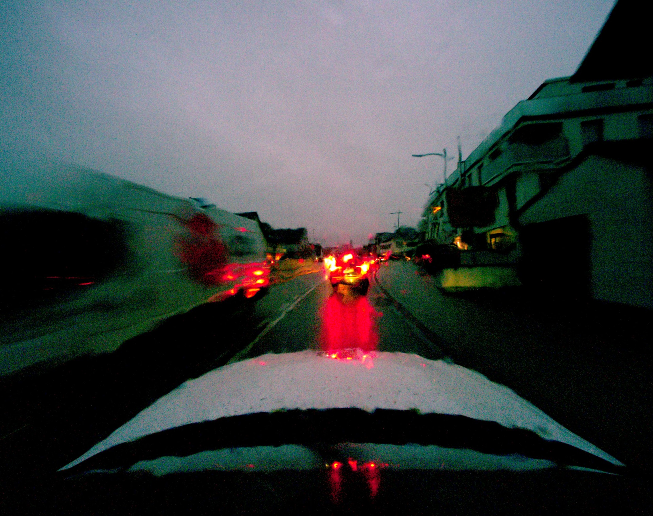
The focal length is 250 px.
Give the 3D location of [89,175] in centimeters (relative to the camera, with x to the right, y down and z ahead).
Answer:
(-283, -98, 308)

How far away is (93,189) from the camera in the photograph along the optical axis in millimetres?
3132

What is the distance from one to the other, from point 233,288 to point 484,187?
9813 mm

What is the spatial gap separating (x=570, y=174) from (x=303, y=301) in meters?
8.68

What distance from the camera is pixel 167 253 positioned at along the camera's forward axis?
11.4ft

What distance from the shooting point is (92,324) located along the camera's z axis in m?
2.40

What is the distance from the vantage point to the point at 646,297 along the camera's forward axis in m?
5.14

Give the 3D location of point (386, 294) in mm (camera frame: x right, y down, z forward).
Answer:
(2436, 1443, 10034)

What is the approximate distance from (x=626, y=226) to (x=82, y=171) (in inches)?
391

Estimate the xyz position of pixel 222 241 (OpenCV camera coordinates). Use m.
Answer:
(-2.07, -0.32, 5.10)

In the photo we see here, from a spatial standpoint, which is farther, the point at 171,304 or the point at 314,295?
the point at 314,295

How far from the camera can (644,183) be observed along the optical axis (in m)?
5.10

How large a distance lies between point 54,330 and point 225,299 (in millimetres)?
2732

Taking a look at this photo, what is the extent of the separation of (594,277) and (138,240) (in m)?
9.75

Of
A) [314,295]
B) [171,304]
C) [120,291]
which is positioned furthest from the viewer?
[314,295]

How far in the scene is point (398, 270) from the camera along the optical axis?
23333 mm

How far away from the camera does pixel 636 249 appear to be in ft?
17.4

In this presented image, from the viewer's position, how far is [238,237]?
5881 mm

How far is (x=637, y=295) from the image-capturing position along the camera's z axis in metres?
5.32

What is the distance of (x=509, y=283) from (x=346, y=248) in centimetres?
644

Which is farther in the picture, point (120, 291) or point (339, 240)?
point (339, 240)

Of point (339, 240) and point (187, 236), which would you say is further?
point (339, 240)

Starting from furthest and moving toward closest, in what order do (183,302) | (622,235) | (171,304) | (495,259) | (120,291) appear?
(495,259), (622,235), (183,302), (171,304), (120,291)
